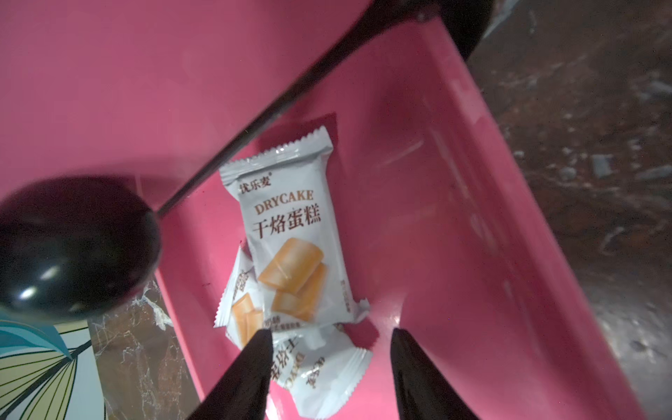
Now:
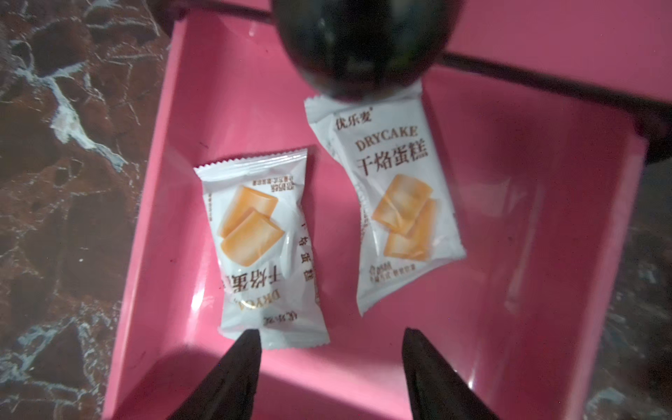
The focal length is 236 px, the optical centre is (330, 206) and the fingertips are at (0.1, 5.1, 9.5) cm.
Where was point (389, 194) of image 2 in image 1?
[278, 258]
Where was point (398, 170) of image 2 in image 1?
[290, 234]
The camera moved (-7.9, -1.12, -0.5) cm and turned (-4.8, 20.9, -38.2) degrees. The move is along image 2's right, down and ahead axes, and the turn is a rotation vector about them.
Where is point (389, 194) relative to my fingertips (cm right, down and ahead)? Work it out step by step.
Same point in image 1: (278, 258)
Lens distortion: small
Without the rotation = (278, 258) rotated by (4.8, -20.9, 38.2) degrees = (163, 165)
Parallax in x = 163 - 389 = -226 px
Pixels from centre = 163 - 330 = -167 px
Depth = (focal length * move right - pixels from centre * move ahead) / parallax = (236 * (-7.9) - (-167) * (-0.5)) / (-226) = (-1864.4 - 83.5) / (-226) = -1947.9 / (-226) = 8.6 cm
Right of the camera = (x - centre x) * depth / focal length = (389 - 330) * 8.6 / 236 = 2.1 cm
Down from the camera = (y - centre y) * depth / focal length = (194 - 206) * 8.6 / 236 = -0.4 cm
From the fingertips = (right, down, depth) - fingertips = (2.1, -0.4, 8.6) - (0.1, 5.1, 9.5) = (2.0, -5.5, -0.9) cm
Is that point where the fingertips would close? no
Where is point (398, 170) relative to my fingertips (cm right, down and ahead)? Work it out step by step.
Same point in image 1: (290, 234)
Lens distortion: small
Without the rotation = (290, 234) rotated by (4.8, -20.9, 38.2) degrees = (194, 152)
Parallax in x = 194 - 398 = -204 px
Pixels from centre = 194 - 330 = -136 px
Depth = (focal length * move right - pixels from centre * move ahead) / parallax = (236 * (-7.9) - (-136) * (-0.5)) / (-204) = (-1864.4 - 68) / (-204) = -1932.4 / (-204) = 9.5 cm
Right of the camera = (x - centre x) * depth / focal length = (398 - 330) * 9.5 / 236 = 2.7 cm
Down from the camera = (y - centre y) * depth / focal length = (170 - 206) * 9.5 / 236 = -1.4 cm
From the fingertips = (right, down, depth) - fingertips = (2.7, -1.4, 9.5) - (0.1, 5.1, 9.5) = (2.6, -6.5, 0.0) cm
Is that point where the fingertips would close? no
